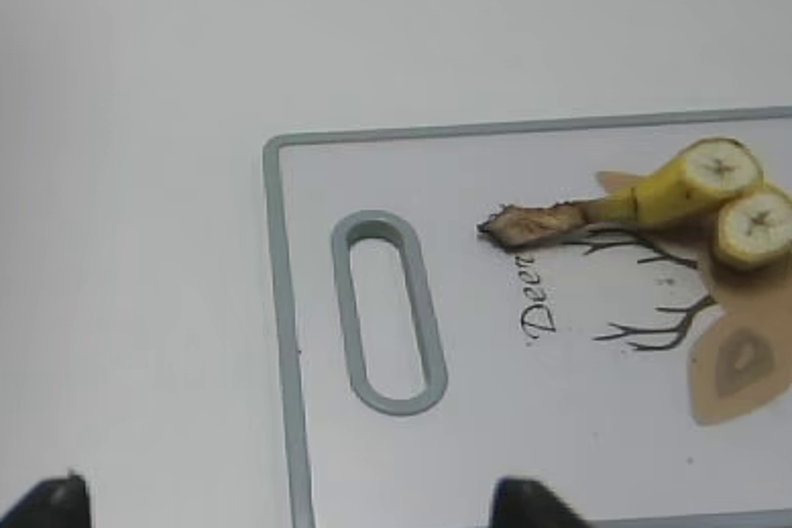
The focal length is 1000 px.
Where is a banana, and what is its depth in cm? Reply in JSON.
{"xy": [758, 227], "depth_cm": 42.3}
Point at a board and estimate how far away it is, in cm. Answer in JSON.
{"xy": [699, 410], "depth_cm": 39.5}
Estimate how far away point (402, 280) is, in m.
0.443
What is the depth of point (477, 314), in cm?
42.8
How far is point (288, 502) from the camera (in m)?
0.379
